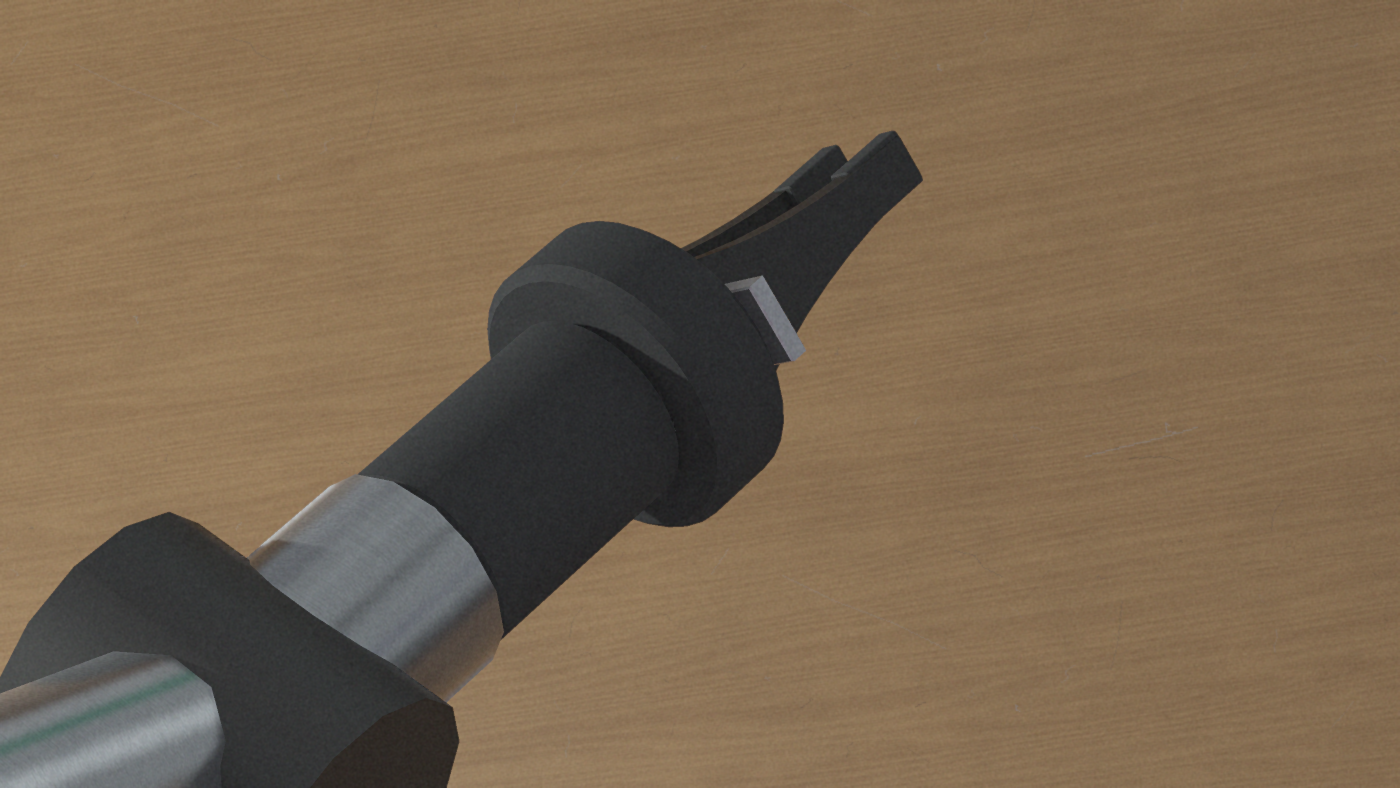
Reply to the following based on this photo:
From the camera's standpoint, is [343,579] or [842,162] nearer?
[343,579]

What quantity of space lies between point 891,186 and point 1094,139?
37.34 inches

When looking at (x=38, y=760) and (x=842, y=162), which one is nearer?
(x=38, y=760)

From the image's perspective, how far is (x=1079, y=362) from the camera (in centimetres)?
220.2

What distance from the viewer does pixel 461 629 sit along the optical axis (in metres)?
1.185

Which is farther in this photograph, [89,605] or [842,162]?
[842,162]

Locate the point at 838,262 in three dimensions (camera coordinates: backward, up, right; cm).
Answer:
(-128.8, 3.5, 3.6)

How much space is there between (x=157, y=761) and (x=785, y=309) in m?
0.241

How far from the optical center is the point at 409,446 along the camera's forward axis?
1210 millimetres

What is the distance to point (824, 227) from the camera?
1287 mm

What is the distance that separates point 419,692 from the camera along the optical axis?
114.9 centimetres

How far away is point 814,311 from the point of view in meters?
2.236

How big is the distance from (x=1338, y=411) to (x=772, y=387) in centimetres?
96.4

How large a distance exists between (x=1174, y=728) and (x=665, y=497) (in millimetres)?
901

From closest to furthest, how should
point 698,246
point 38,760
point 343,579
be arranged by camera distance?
point 38,760, point 343,579, point 698,246

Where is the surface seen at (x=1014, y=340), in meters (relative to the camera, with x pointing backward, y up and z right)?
(-2.212, 0.024, 0.142)

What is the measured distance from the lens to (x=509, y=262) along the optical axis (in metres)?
2.275

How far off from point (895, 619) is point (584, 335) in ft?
3.120

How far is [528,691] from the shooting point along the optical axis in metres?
2.192

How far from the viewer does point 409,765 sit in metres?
1.161

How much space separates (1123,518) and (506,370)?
0.973 meters

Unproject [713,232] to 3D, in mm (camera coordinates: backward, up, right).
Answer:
(-1308, 43, 4)

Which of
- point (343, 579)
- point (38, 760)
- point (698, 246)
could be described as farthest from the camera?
point (698, 246)
